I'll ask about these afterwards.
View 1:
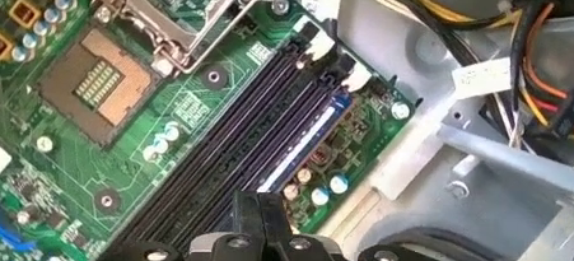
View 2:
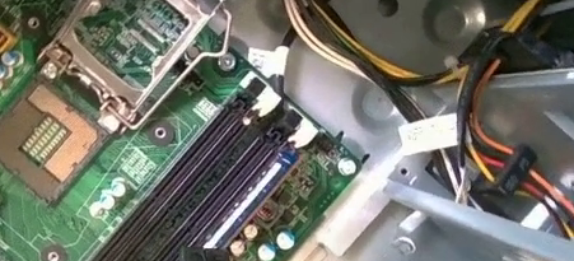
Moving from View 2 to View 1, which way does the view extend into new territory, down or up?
Down
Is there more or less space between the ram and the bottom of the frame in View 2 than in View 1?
Less
